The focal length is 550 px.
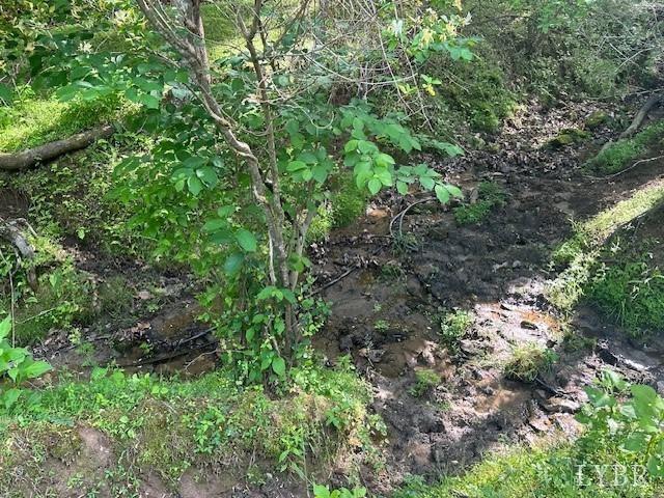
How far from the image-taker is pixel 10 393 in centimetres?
289

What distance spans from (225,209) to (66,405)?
4.96 ft

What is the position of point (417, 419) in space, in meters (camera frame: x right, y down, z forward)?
(0.67, 1.35, 4.30)

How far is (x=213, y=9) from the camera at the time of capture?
917 centimetres

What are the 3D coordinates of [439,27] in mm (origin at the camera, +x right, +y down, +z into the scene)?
(556, -1146, 2820)

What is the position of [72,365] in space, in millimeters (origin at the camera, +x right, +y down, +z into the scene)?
(-2354, 1057, 4938)

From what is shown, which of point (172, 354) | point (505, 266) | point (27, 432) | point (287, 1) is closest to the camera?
point (27, 432)

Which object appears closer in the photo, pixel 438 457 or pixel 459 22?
pixel 459 22

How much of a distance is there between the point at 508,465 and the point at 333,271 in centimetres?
291

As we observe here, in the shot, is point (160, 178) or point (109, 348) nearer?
point (160, 178)

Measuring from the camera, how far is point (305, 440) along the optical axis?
3.59 m

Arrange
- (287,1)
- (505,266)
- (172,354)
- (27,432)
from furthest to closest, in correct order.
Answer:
(505,266) > (172,354) > (287,1) > (27,432)

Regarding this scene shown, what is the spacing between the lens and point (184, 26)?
121 inches

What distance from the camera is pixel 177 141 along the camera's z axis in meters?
3.17

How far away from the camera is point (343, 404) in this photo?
382 centimetres

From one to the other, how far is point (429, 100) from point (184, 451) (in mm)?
6790

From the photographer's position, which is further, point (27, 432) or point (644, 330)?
point (644, 330)

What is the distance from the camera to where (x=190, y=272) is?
19.6ft

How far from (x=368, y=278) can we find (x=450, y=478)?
8.51ft

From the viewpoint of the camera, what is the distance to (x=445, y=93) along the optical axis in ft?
29.5

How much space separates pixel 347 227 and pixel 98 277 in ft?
9.49

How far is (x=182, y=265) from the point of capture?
6012mm

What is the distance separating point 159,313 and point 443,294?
9.59 feet
